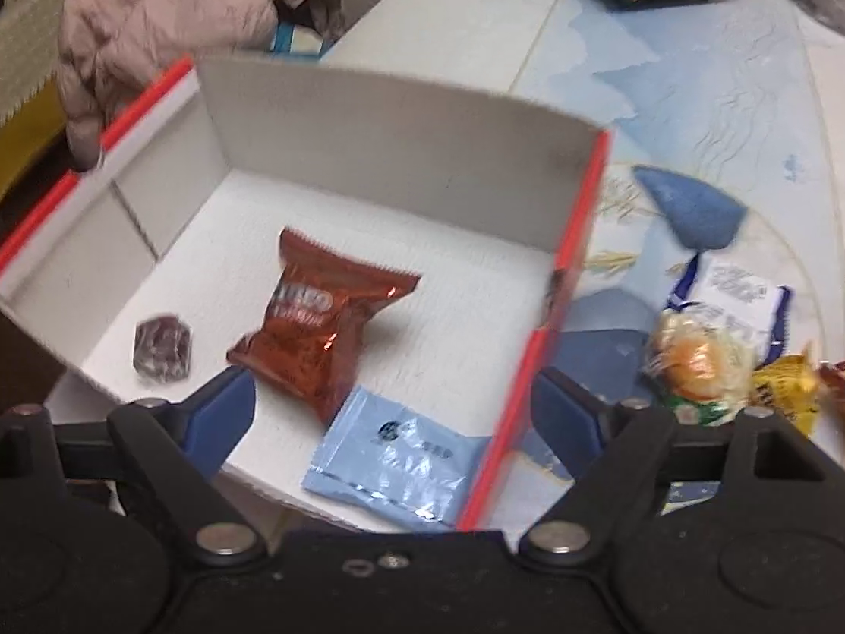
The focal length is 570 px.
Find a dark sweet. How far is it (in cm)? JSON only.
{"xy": [162, 345], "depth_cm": 31.1}
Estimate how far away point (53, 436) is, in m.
0.075
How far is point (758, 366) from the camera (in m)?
0.267
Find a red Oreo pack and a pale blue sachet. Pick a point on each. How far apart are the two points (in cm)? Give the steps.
Red Oreo pack: at (324, 327), depth ≈ 27.1 cm
Pale blue sachet: at (398, 460), depth ≈ 26.0 cm
Offset in the image plane ≈ 7.4 cm
Depth offset = 27.1 - 26.0 = 1.1 cm
Straight-line distance = √(offset in the image plane² + depth offset²) = √(7.4² + 1.1²) = 7.5 cm
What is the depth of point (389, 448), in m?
0.265
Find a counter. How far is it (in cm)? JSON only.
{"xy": [749, 91], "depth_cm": 43.5}
